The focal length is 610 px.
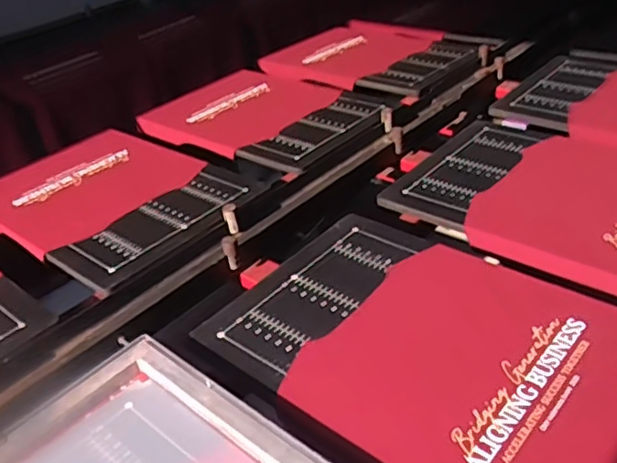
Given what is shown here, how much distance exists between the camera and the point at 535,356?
77.0 cm

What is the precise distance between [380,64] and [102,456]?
1.292m

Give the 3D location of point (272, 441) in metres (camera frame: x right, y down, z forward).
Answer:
(-0.040, 0.235, 0.679)

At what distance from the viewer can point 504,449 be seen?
0.670 metres

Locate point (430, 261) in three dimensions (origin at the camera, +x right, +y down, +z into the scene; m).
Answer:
(0.189, 0.046, 0.939)

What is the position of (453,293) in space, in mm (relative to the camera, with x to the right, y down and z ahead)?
(208, 89, 871)

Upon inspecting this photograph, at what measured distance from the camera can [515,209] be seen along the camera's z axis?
1.107 meters

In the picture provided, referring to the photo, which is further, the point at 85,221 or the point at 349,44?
the point at 349,44

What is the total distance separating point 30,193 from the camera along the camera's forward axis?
1.263 metres

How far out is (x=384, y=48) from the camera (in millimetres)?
1756

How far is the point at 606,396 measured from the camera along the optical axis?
708 mm

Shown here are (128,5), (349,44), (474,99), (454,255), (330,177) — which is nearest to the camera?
(454,255)

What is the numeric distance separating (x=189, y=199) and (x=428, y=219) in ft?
1.548

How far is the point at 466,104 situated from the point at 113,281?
1.022 meters

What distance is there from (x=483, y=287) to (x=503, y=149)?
436mm

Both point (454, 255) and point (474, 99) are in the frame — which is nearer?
point (454, 255)

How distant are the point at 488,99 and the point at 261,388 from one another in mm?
1057

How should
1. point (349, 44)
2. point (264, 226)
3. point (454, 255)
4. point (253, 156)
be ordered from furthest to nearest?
point (349, 44) > point (253, 156) > point (264, 226) > point (454, 255)

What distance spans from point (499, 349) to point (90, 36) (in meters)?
1.653

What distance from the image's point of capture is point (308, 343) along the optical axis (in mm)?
831

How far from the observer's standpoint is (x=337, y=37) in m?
1.857

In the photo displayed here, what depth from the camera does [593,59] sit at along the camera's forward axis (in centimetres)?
153.3

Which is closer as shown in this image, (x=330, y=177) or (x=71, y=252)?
(x=71, y=252)
